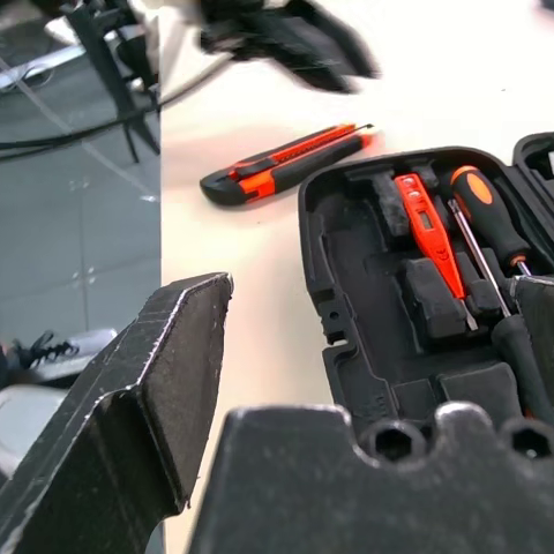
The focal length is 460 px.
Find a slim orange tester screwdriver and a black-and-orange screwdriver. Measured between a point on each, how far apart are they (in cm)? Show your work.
Slim orange tester screwdriver: at (431, 230), depth ≈ 26.5 cm
Black-and-orange screwdriver: at (488, 225), depth ≈ 26.4 cm
Offset in the image plane ≈ 3.3 cm
Depth offset = 26.5 - 26.4 = 0.1 cm
Distance = √(offset in the image plane² + depth offset²) = √(3.3² + 0.1²) = 3.3 cm
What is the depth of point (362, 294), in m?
0.253
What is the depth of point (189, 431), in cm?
7.2
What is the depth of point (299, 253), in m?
0.287
